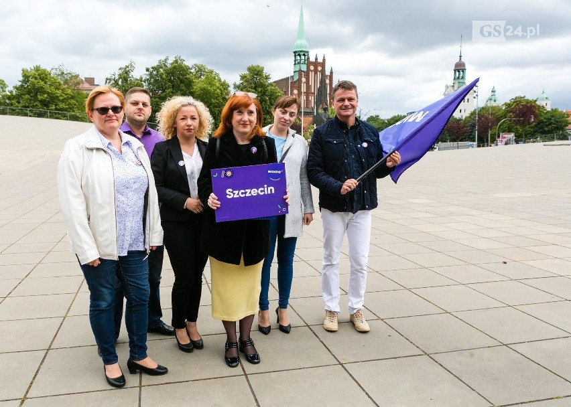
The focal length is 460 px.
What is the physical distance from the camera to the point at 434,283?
5.21 meters

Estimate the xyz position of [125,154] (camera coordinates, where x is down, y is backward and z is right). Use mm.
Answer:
(-325, -3043, -1069)

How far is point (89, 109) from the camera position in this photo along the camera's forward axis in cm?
298

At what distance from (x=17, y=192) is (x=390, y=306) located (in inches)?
499

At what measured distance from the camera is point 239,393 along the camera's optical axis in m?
2.90

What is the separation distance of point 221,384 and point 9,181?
15981 millimetres

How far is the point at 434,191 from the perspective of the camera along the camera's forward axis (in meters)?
15.0

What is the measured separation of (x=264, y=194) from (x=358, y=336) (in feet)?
5.10

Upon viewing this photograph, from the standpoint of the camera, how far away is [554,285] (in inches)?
202

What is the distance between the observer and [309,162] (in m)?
3.92

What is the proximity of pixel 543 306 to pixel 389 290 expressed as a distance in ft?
4.89

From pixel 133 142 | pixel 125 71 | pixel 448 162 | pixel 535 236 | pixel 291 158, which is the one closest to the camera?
pixel 133 142

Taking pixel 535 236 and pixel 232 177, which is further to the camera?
pixel 535 236

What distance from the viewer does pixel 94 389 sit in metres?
2.95

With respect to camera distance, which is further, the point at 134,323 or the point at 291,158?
the point at 291,158

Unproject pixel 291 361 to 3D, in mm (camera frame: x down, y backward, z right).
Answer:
(1168, -3367, 47)

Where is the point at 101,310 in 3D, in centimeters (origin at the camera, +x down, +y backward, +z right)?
(70, -296, -120)

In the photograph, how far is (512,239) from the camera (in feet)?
25.0

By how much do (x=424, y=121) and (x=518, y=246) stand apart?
4301 mm

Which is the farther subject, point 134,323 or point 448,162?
point 448,162

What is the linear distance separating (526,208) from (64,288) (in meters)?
10.3

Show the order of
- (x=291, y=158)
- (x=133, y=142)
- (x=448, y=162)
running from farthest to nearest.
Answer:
(x=448, y=162) > (x=291, y=158) > (x=133, y=142)

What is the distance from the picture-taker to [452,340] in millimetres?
3729
